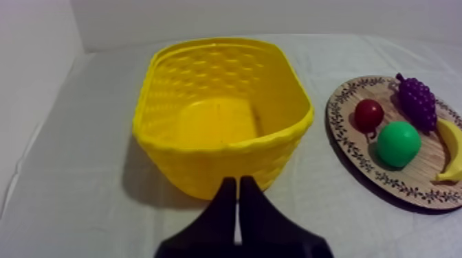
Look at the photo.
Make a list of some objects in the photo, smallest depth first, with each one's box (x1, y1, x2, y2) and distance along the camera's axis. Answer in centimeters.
1. round wooden plate: [327, 76, 462, 210], 31.0 cm
2. green toy fruit: [377, 121, 421, 167], 31.1 cm
3. yellow toy banana: [437, 119, 462, 181], 34.8 cm
4. red toy cherry: [354, 99, 384, 133], 37.6 cm
5. purple toy grapes: [396, 73, 437, 132], 39.5 cm
6. yellow plastic basket: [133, 38, 314, 200], 44.1 cm

